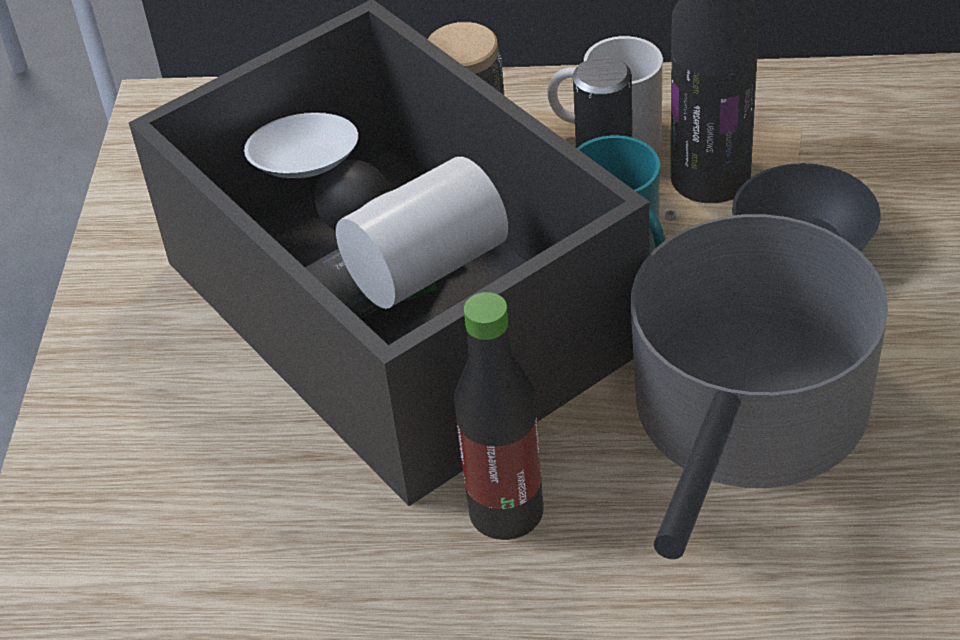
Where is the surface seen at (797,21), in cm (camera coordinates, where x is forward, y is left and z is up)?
(187.8, -35.4, 33.3)

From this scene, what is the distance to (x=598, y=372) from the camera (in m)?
1.424

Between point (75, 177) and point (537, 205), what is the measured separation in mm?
1582

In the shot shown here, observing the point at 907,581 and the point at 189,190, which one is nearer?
the point at 907,581

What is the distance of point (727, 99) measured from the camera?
4.886ft

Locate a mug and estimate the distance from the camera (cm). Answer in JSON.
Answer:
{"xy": [422, 231], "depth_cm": 130.9}

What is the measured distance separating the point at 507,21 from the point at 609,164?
44.7 cm

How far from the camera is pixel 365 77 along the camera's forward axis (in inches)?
62.41

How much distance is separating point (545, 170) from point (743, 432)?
28.8 cm

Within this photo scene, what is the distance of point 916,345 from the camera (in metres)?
1.435

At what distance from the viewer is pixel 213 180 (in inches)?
60.43

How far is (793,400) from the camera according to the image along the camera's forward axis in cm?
126.3

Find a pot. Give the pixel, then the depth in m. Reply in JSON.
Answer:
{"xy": [753, 338], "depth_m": 1.448}

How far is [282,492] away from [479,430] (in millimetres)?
223

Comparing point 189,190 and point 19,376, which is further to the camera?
point 19,376

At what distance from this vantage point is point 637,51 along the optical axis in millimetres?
1613

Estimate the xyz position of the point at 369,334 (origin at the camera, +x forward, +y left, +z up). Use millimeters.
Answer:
(1255, 82, -11)

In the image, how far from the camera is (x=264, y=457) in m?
1.403

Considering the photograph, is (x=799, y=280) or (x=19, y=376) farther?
(x=19, y=376)
